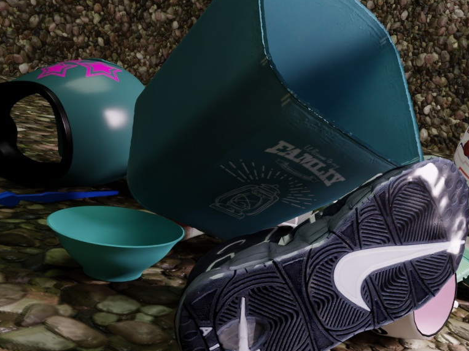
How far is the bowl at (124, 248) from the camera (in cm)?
52.5
